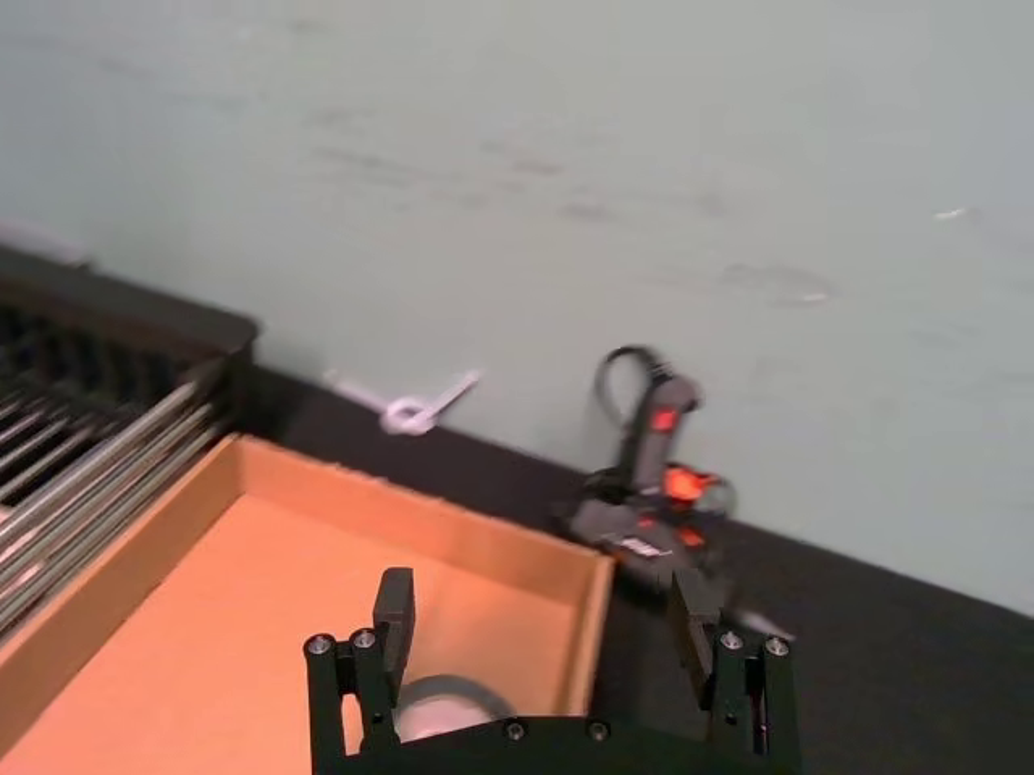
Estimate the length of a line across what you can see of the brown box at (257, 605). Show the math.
Real size ≈ 21.8 cm
Opposite edges: (46, 607), (606, 602)
Size in the image = √((606 − 46)² + (607 − 602)²) = 560 px
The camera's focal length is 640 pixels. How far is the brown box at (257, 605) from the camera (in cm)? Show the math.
Distance from the camera = focal length × real size ÷ size in the image = 640 × 21.8 ÷ 560 = 24.9 cm
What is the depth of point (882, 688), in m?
0.308
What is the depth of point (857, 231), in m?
0.282
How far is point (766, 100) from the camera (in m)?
0.267
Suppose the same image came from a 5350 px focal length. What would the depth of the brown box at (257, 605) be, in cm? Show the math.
Distance from the camera = focal length × real size ÷ size in the image = 5350 × 21.8 ÷ 560 = 208.3 cm
